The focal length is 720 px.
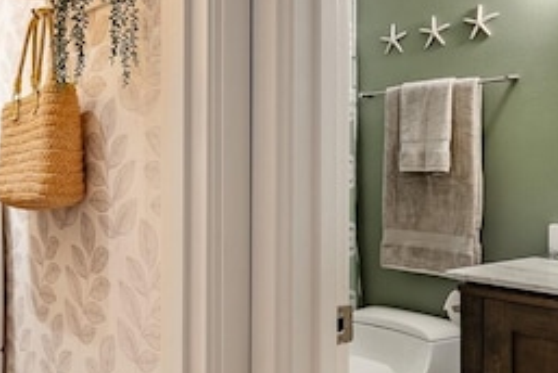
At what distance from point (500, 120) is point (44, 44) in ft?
5.11

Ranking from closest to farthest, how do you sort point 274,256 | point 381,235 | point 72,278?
point 274,256 < point 72,278 < point 381,235

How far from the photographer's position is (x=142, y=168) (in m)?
1.33

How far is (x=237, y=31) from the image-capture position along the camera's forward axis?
1124 mm

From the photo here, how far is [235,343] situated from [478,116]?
5.34 feet

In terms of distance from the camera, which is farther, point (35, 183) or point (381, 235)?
point (381, 235)

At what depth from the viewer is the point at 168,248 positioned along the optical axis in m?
1.17

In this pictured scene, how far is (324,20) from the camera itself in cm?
112

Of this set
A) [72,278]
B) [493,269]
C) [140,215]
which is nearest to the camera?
[140,215]

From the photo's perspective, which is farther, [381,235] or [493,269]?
[381,235]

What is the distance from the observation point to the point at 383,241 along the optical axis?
2.73 meters

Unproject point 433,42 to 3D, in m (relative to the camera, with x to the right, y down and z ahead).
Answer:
(0.55, -0.52, 2.70)

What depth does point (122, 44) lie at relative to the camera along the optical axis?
1362mm

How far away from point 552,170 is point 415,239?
516 millimetres

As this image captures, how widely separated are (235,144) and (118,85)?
0.40 metres

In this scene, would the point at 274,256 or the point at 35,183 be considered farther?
the point at 35,183

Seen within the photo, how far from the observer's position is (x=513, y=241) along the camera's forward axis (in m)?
2.47

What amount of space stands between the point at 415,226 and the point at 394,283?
0.30 meters

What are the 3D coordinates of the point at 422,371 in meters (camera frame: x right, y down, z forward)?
(0.46, 0.61, 2.38)

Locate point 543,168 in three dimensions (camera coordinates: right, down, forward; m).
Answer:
(0.84, -0.06, 2.39)

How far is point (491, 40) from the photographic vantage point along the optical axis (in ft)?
8.30

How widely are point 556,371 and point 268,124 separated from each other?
105cm

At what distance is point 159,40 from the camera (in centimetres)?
127
